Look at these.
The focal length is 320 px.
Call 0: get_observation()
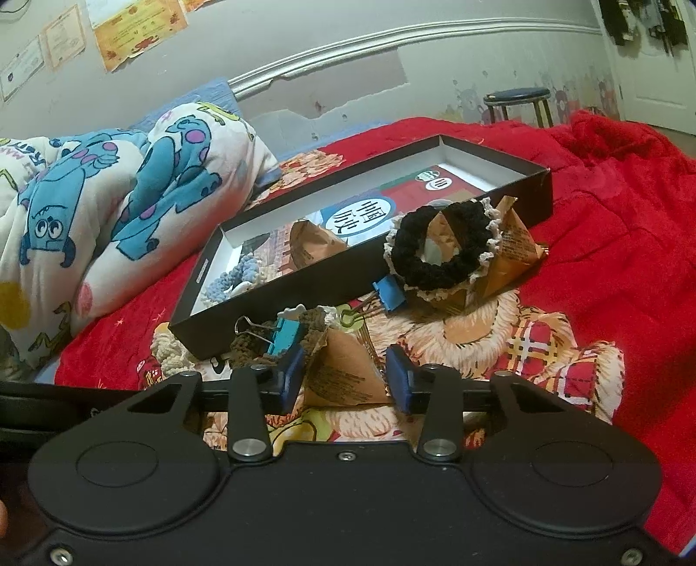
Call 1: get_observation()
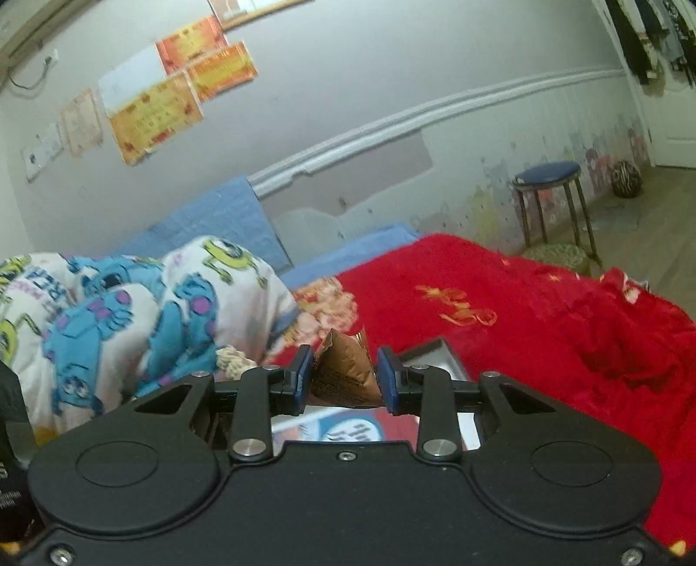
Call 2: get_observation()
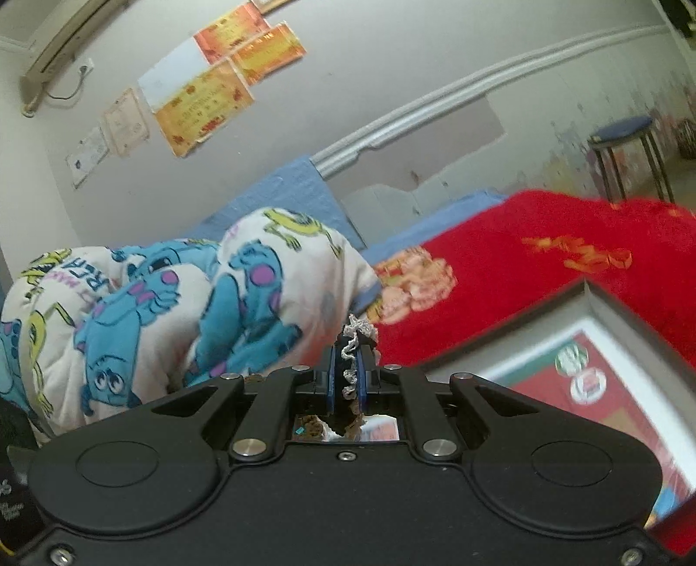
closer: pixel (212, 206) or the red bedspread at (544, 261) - the red bedspread at (544, 261)
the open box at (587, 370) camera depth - 19 cm
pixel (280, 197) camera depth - 114 cm
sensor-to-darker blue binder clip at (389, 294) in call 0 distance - 21 cm
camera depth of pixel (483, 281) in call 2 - 42 cm
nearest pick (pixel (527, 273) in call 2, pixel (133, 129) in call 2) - pixel (527, 273) in call 2
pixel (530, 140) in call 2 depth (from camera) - 108 cm
